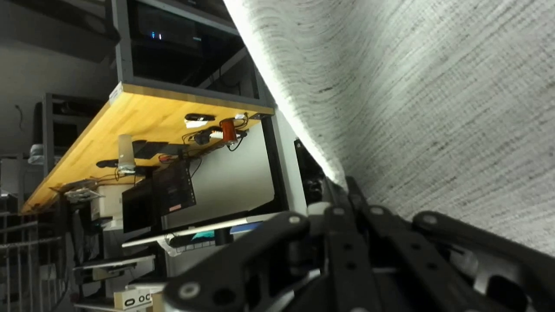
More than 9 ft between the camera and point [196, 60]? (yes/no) no
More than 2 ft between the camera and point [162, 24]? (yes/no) yes
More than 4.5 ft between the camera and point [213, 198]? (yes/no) yes
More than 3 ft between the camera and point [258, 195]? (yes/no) yes
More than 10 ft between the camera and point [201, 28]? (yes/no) no
